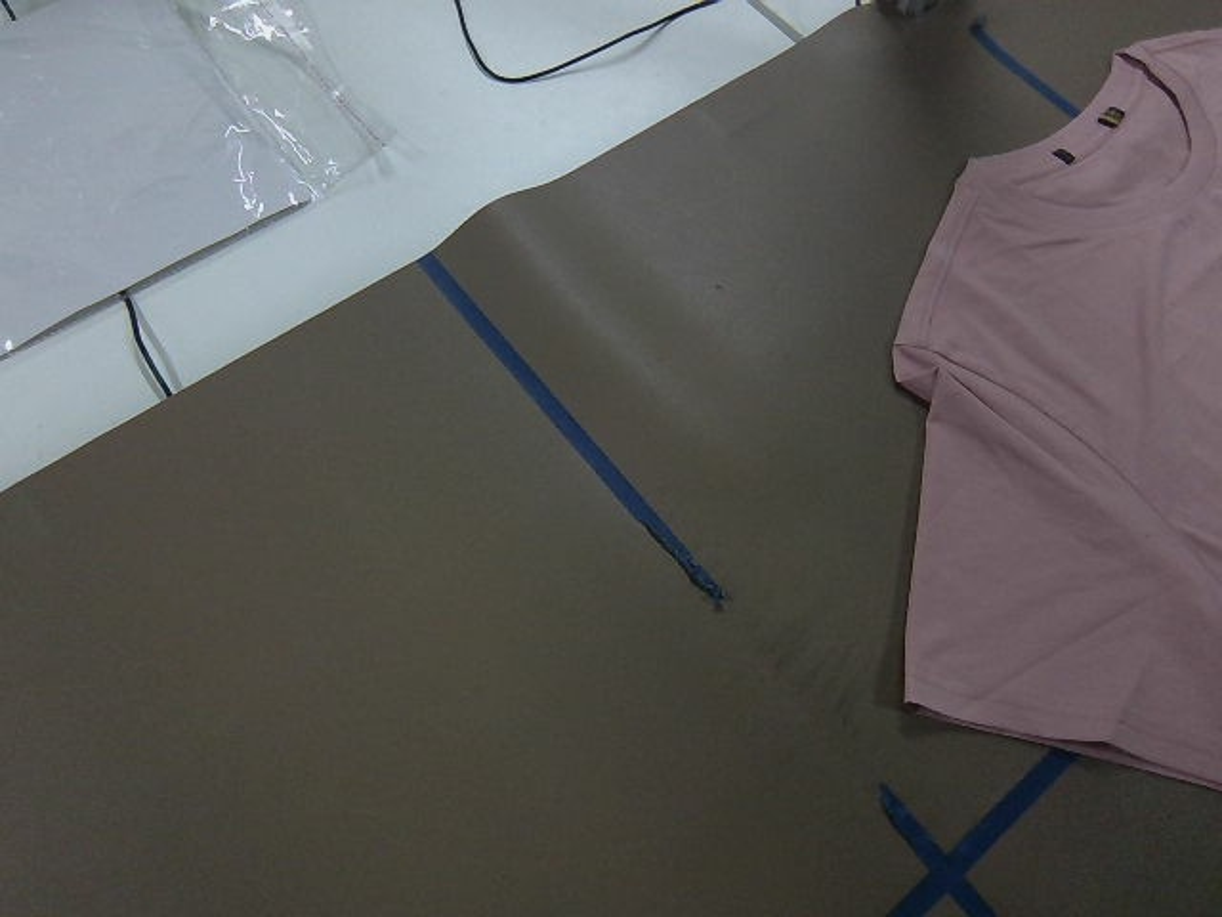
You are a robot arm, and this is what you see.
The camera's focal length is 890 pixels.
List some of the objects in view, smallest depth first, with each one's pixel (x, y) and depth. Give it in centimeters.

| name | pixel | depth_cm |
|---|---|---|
| pink t-shirt | [1060, 331] | 49.9 |
| clear plastic bag | [273, 63] | 70.1 |

